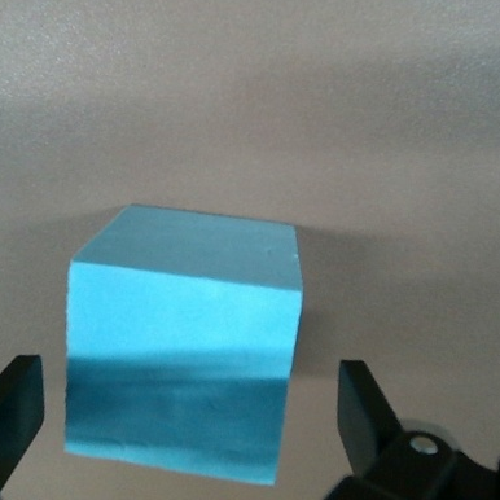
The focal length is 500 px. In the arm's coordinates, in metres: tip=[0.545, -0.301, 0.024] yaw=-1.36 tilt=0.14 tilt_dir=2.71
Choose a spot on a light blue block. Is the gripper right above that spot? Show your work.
Light blue block: pixel (185, 299)
Going straight down, the gripper lands at: (191, 384)
Error right in the image ≈ 0.004 m
Error up in the image ≈ 0.041 m
Image right, in the arm's axes = (cos(yaw), sin(yaw)) = (cos(-1.36), sin(-1.36)) = (0.209, -0.978)
Image up, in the arm's axes = (-sin(yaw), cos(yaw)) = (0.978, 0.209)
Move = error right × image right + error up × image up = 0.004 × (0.209, -0.978) + 0.041 × (0.978, 0.209) = (0.041, 0.005) m
Target = tip + move = (0.545, -0.301) + (0.041, 0.005) = (0.586, -0.296) m
Distance to move = √(0.041² + 0.005²) = 0.041 m
Lined up (within 0.02 m)? 0.041 ≥ 0.02, so no
